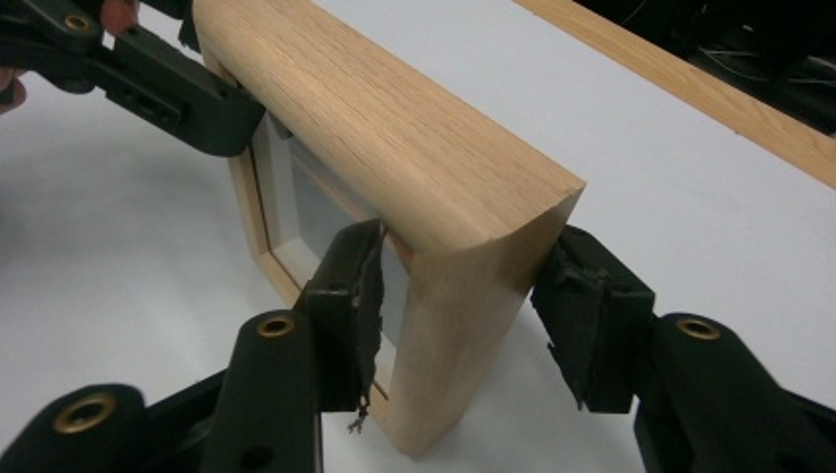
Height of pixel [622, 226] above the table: 0 mm
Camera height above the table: 177 mm
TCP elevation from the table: 85 mm
